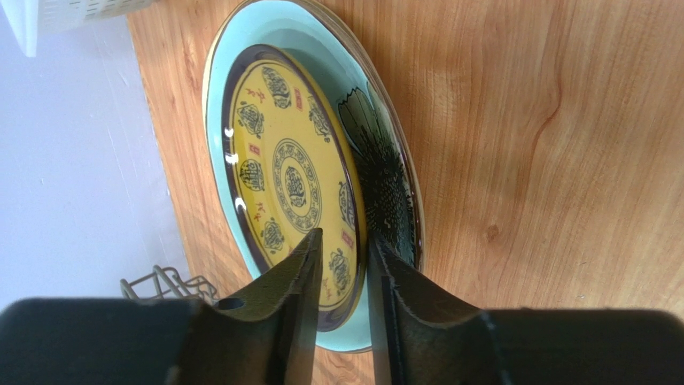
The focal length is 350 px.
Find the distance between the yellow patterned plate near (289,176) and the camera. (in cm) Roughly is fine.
20 centimeters

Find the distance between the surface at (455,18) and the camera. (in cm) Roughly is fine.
14 centimeters

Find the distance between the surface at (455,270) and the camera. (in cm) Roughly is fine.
18 centimeters

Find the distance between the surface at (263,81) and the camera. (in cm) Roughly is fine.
19 centimeters

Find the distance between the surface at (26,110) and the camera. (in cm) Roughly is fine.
35 centimeters

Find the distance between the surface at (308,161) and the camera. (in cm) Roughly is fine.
18 centimeters

